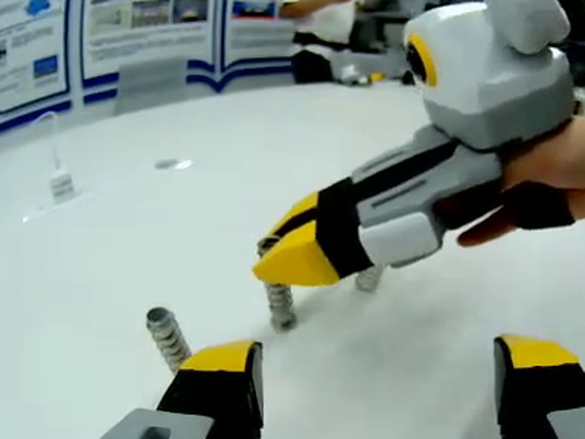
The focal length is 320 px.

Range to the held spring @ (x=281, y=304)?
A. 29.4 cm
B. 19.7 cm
B
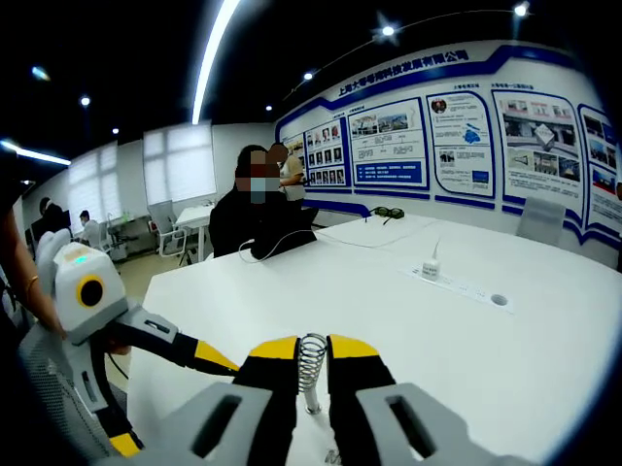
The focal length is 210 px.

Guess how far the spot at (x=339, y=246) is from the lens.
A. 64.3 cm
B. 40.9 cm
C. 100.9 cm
A
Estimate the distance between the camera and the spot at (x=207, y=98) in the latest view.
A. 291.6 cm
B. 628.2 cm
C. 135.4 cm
A
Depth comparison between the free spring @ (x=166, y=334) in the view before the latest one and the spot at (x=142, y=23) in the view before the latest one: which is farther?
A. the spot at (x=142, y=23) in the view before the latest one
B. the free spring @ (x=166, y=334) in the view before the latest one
A
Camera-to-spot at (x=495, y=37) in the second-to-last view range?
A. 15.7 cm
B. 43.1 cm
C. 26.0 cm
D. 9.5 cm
D
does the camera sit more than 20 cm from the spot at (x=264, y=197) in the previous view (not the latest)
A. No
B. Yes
B
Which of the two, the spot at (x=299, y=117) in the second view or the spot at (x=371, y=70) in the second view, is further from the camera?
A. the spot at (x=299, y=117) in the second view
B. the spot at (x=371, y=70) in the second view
A
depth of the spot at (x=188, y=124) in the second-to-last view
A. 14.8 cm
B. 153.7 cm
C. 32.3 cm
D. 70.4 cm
D
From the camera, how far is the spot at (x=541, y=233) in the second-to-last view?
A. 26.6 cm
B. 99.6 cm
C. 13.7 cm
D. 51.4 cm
A
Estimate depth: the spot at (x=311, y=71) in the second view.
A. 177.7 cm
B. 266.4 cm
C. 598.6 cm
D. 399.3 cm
B
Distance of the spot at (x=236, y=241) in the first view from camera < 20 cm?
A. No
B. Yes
A
